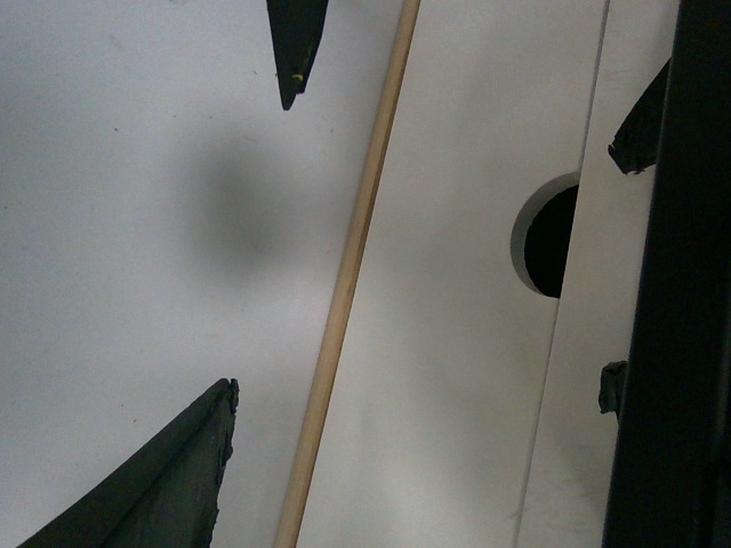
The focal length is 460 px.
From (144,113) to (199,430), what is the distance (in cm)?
14.8

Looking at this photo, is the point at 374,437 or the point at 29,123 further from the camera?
the point at 374,437

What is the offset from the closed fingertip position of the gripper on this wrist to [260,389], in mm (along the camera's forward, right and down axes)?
(112, -57, 29)

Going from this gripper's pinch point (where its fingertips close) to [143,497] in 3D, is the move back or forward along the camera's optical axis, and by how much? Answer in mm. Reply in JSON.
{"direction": "back", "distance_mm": 33}

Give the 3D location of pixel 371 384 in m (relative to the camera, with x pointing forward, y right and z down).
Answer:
(0.207, 0.003, 0.048)

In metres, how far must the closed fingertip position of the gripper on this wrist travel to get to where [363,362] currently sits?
0.12

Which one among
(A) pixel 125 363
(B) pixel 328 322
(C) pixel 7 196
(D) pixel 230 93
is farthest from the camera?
(B) pixel 328 322

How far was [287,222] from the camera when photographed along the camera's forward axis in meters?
0.22

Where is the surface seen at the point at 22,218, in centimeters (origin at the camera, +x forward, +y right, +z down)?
(15.8, -12.1, -2.1)

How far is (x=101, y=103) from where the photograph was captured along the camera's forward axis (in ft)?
0.56

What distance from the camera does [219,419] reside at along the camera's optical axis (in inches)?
3.64

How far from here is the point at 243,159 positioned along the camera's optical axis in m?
0.21

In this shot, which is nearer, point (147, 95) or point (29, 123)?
point (29, 123)

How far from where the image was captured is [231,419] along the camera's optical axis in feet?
0.33

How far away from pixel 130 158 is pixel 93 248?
0.04 meters

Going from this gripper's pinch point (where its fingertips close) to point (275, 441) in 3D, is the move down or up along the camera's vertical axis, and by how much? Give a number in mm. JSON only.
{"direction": "down", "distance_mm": 55}

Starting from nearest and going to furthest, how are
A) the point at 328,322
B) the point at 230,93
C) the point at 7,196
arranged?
the point at 7,196 → the point at 230,93 → the point at 328,322

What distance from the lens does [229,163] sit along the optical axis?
0.662ft

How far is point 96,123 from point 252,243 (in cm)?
7.6

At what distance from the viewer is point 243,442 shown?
20.7 cm

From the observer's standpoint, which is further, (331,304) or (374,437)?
(331,304)

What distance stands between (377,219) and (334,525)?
14.5cm

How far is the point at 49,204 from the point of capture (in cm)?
16.3

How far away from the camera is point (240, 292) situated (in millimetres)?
206

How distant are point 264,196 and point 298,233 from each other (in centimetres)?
2.4

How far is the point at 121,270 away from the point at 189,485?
0.403 ft

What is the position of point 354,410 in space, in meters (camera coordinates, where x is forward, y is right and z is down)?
(0.210, -0.005, 0.061)
